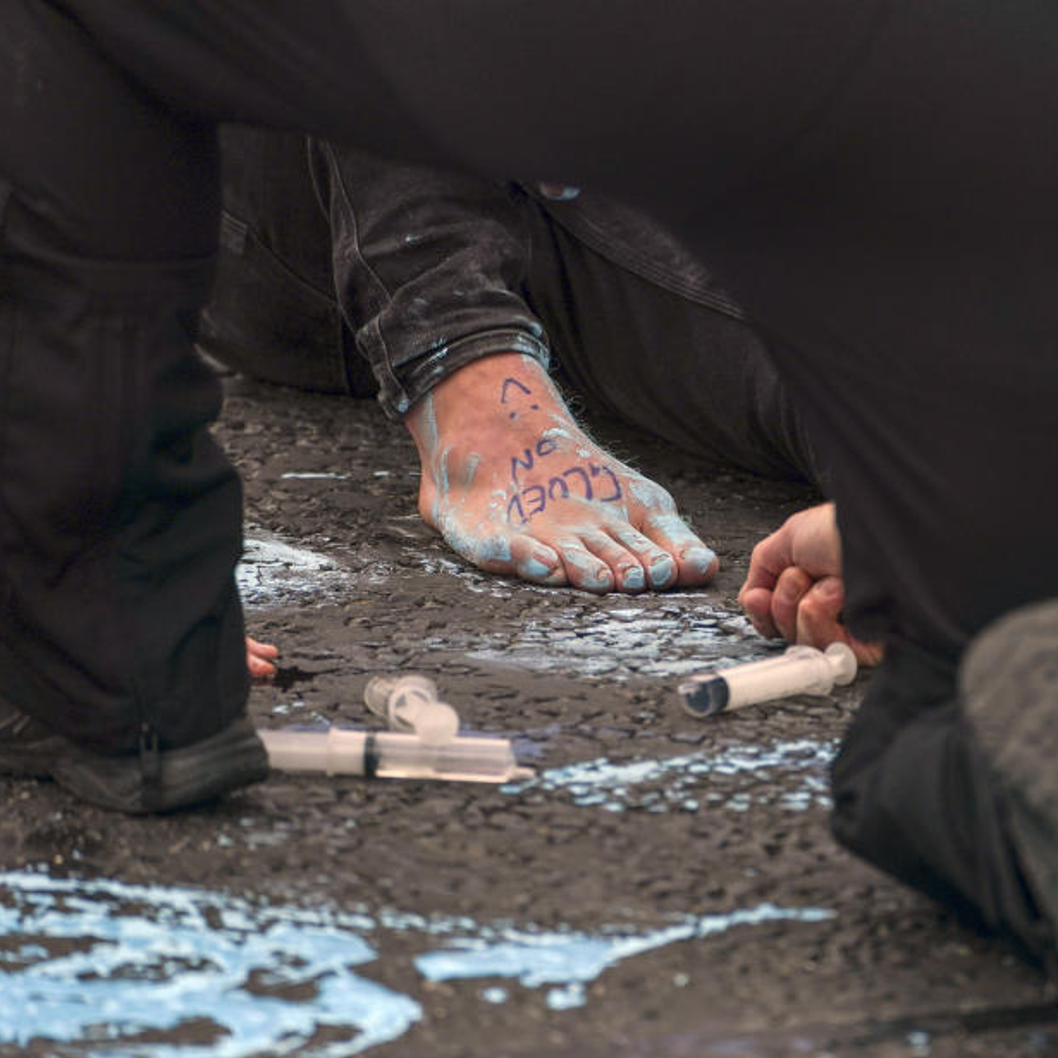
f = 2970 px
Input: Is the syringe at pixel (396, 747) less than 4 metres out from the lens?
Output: Yes
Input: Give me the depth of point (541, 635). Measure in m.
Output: 1.777 metres
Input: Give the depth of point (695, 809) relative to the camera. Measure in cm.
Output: 151.4 centimetres
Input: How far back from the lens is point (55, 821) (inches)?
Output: 58.4 inches
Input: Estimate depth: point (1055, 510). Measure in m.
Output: 1.318 metres
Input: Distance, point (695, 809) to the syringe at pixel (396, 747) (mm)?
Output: 161 millimetres
